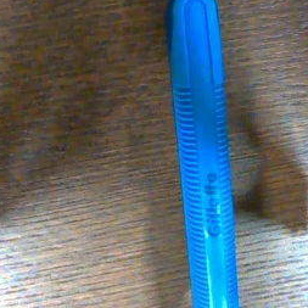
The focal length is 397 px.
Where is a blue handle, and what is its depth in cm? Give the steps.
Location: (200, 157)
Endpoints: (179, 159), (229, 156)
Size in the image = √((229 − 179)² + (159 − 156)²) = 50 px
Physical size ≈ 1.1 cm
Distance = focal length × physical size / size in the image = 397 × 1.1 / 50 = 8.7 cm
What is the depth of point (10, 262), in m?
0.106
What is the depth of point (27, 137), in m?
0.097
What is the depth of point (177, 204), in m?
0.103
